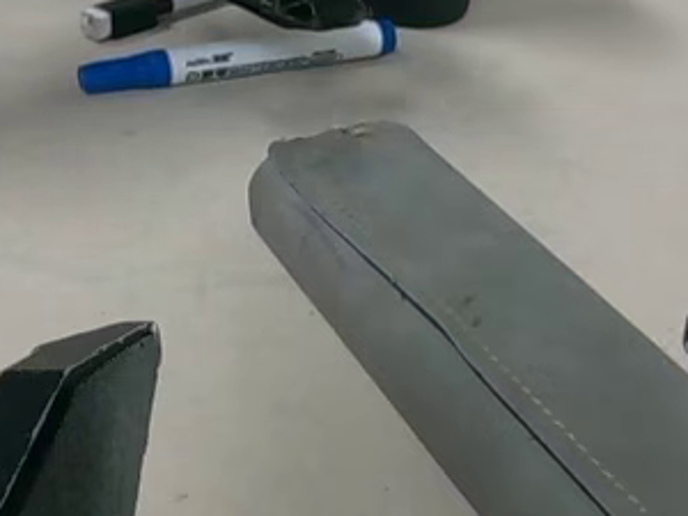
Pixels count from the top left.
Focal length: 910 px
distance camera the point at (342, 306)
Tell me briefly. 22.8 cm from the camera.
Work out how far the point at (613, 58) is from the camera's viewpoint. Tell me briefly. It's 40.4 cm away.
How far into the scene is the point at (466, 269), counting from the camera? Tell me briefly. Somewhere near 22.5 cm.
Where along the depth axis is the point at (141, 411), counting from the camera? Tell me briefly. Roughly 9.8 cm.
